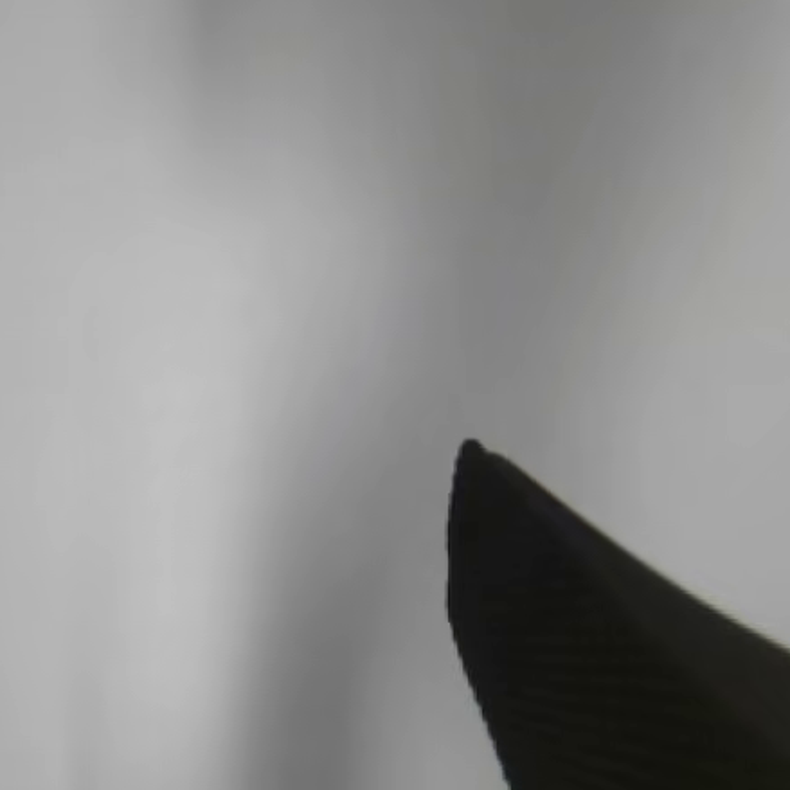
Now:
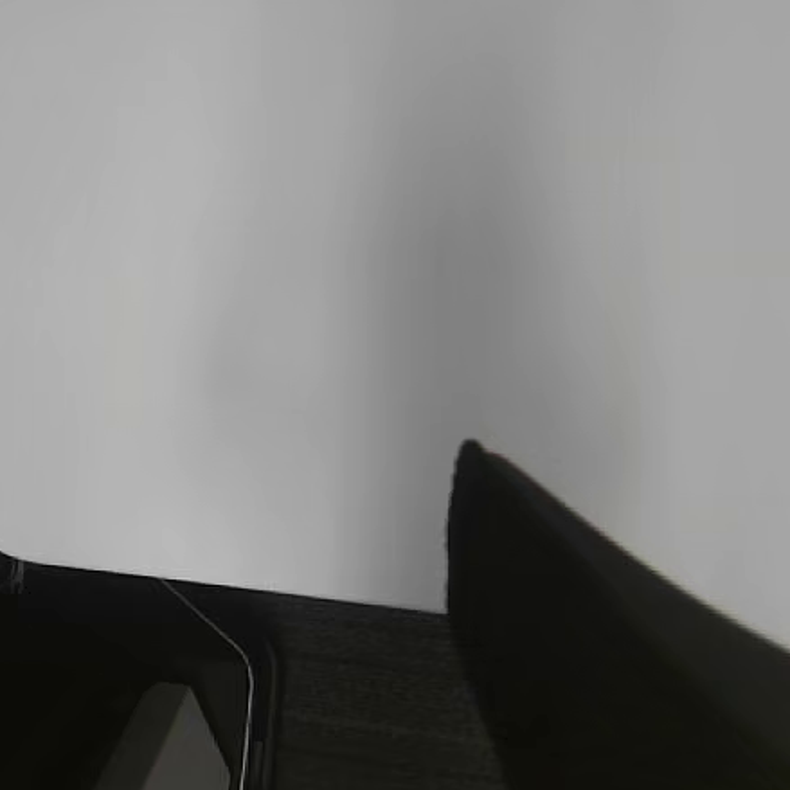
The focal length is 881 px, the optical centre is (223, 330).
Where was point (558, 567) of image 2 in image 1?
on the gripper
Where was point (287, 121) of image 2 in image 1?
[94, 587]
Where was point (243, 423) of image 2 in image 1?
out of view
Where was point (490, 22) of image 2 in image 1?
[297, 497]
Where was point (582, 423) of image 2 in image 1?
out of view
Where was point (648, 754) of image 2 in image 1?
on the gripper
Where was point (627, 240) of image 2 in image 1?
[436, 701]
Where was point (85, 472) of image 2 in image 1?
out of view
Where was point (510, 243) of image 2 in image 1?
[324, 701]
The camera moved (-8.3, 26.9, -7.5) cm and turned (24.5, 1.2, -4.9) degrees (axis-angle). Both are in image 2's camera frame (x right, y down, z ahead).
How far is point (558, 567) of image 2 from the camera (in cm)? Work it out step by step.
Match in image 1: it moves with the camera, so can't triangulate
Estimated depth ≈ 9.1 cm
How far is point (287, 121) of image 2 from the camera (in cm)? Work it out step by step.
Match in image 1: (94, 587)
Lens distortion: small
With the camera's turn undone = (94, 587) rotated by (-24.5, -1.2, 4.9) degrees = (-8, 1073)
Parallax in y = 1073 - 121 = 952 px
Pixels from centre = 1073 - 330 = 743 px
Depth = (focal length · move down - pixels from centre · move ahead) / parallax = (881 · 26.9 - 743 · (-7.5)) / 952 = (23698.9 - (-5572.5)) / 952 = 29271.4 / 952 = 30.7 cm
